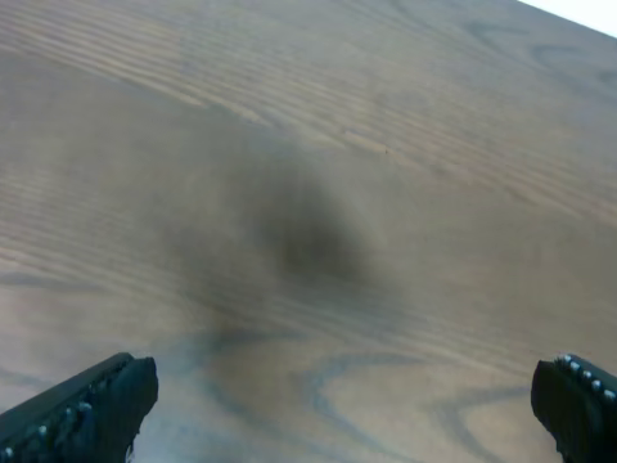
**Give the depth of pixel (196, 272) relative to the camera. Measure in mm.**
It's about 324 mm away.

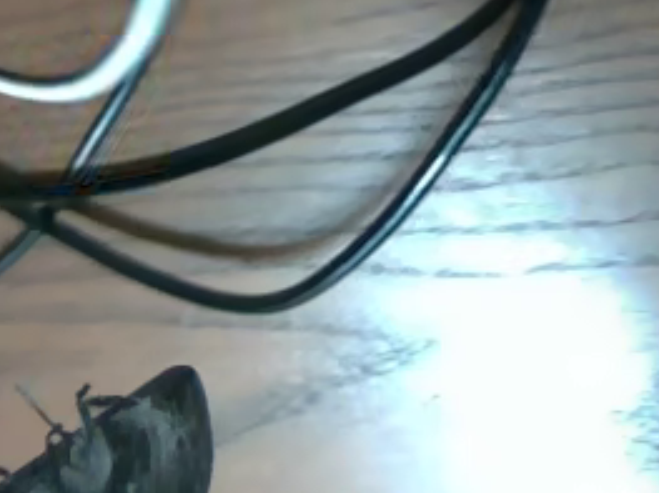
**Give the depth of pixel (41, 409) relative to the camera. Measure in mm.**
It's about 225 mm away.

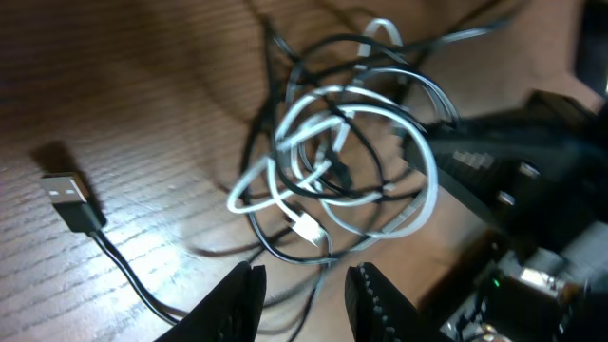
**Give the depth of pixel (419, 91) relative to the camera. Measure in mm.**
It's about 251 mm away.

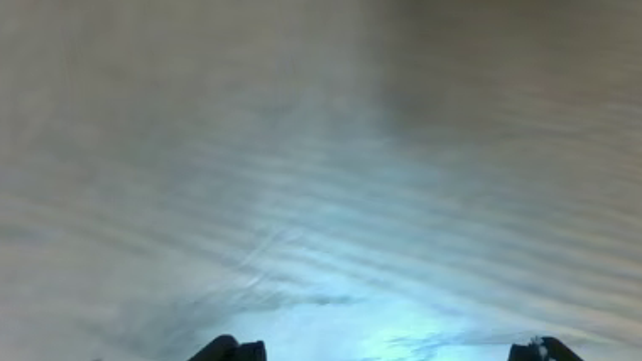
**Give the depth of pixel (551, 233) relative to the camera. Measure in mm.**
It's about 219 mm away.

